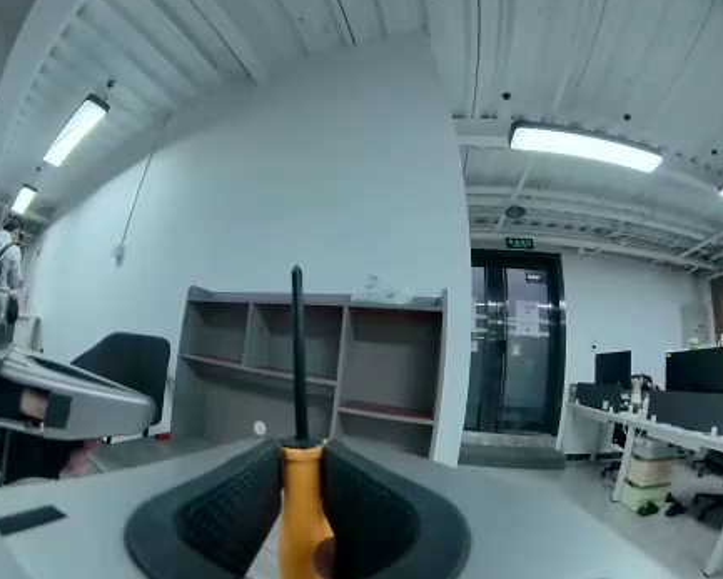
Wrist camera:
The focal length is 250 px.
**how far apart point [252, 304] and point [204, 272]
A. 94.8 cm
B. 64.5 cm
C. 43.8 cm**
C.

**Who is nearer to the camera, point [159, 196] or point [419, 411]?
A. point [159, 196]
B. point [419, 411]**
B.

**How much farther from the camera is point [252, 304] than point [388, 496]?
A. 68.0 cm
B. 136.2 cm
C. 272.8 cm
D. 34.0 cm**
A.

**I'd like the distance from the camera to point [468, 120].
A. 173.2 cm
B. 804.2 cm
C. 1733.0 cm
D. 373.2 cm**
A.

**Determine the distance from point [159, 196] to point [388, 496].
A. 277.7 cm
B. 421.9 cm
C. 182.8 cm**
C.

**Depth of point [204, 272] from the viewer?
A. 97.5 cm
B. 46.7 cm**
A.

